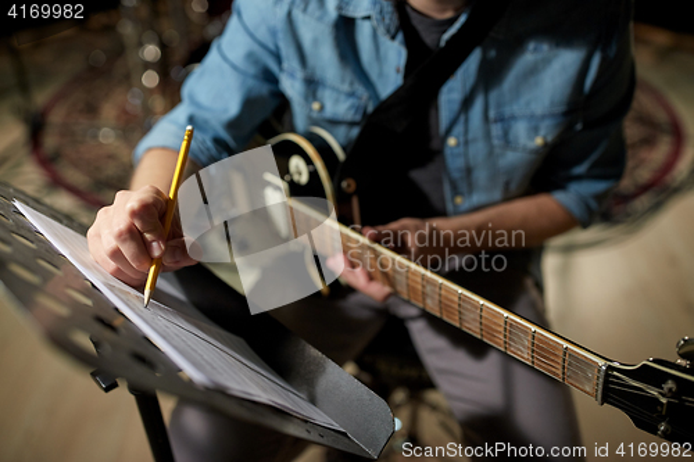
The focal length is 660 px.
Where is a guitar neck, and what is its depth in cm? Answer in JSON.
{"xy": [468, 310], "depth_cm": 74.5}
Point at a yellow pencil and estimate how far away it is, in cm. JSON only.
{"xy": [170, 211], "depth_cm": 64.0}
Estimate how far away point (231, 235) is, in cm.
77.9
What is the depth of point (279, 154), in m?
0.879
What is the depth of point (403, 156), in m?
0.907
